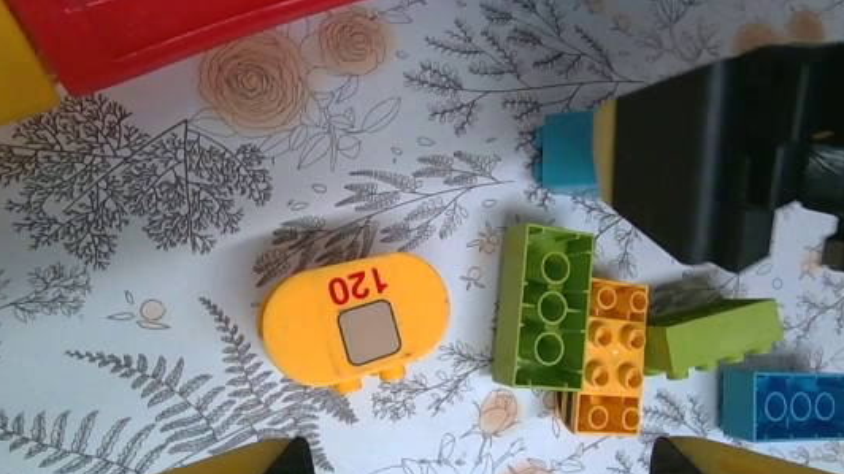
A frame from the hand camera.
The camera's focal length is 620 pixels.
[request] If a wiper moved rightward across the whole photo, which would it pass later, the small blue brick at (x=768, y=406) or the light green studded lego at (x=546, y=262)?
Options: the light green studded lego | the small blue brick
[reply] the small blue brick
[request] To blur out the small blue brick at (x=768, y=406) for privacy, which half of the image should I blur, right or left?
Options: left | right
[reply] right
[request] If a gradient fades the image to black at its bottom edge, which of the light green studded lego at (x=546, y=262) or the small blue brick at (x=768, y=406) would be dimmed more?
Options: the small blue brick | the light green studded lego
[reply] the small blue brick
